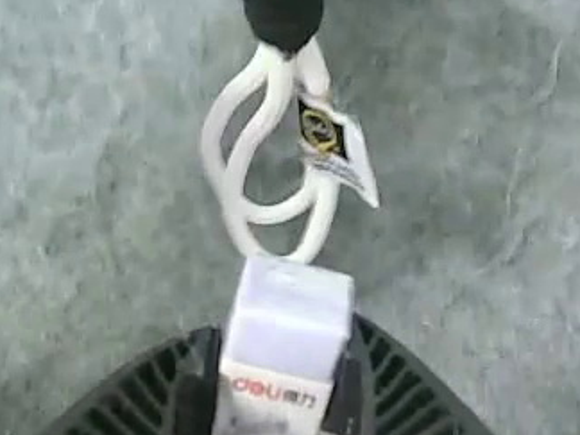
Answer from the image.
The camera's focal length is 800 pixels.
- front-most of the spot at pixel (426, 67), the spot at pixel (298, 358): The spot at pixel (298, 358)
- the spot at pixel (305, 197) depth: 28.6 centimeters
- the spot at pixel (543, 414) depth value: 26.0 centimeters
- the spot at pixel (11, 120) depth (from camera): 34.1 centimeters
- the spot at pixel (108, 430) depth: 10.6 centimeters
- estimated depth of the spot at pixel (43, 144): 33.3 centimeters
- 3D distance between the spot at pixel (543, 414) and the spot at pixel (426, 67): 14.1 centimeters
